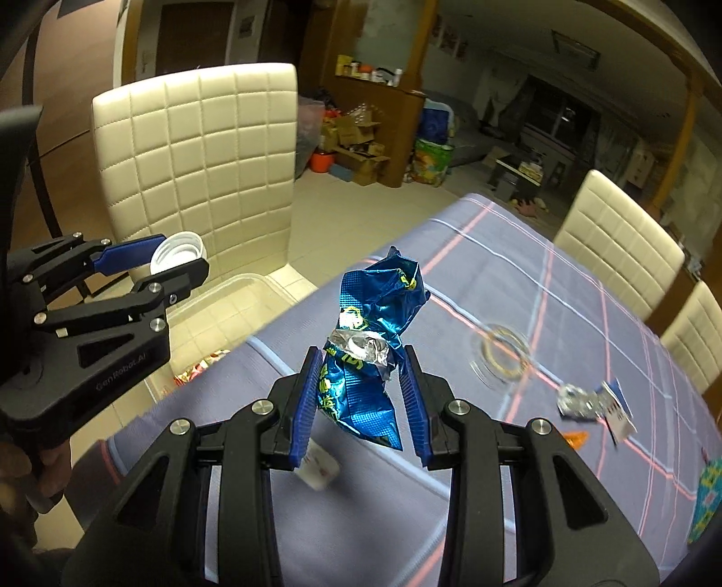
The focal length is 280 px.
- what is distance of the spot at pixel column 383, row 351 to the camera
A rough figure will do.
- around 0.1 m
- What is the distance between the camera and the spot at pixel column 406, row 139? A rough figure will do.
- around 2.0 m
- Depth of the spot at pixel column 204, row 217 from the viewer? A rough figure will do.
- around 0.5 m
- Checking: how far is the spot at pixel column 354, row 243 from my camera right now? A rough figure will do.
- around 1.6 m
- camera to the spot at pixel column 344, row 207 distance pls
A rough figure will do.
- around 1.9 m
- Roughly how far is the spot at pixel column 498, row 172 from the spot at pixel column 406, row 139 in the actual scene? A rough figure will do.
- around 1.5 m
